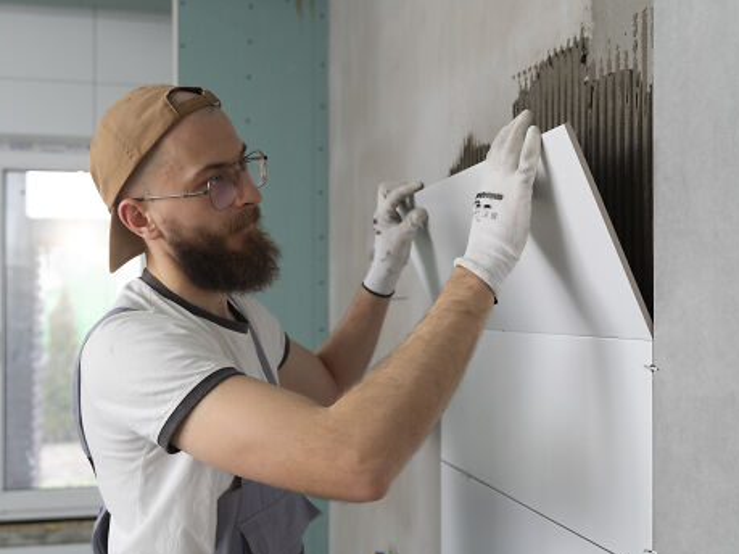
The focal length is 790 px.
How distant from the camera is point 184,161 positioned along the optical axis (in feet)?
4.11

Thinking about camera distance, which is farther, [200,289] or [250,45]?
[250,45]

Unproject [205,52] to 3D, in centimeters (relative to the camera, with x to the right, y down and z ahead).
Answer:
(-53, -72, 256)

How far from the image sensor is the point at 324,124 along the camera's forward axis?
264cm

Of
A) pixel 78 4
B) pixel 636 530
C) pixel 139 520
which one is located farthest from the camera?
pixel 78 4

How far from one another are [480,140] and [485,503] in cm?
63

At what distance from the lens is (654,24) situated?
794 mm

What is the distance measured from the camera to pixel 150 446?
3.73 ft

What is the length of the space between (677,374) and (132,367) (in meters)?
0.67

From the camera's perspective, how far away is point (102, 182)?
4.27 feet

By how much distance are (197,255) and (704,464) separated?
2.72 feet

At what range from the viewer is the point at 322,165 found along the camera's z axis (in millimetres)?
2637

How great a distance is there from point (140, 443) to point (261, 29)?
1.81 meters

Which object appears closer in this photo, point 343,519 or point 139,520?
point 139,520

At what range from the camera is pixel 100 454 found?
3.87 feet

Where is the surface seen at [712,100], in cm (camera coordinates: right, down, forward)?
(30, -15, 69)

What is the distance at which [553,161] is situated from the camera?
3.04 feet

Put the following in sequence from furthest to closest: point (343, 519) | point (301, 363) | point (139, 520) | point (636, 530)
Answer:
point (343, 519)
point (301, 363)
point (139, 520)
point (636, 530)

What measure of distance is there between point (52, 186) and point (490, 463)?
8.54 feet

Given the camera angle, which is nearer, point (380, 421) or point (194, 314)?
point (380, 421)

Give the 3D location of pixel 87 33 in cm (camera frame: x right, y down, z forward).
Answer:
(-115, -99, 323)

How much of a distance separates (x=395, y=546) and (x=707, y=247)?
4.54 feet

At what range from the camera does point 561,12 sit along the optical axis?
109cm
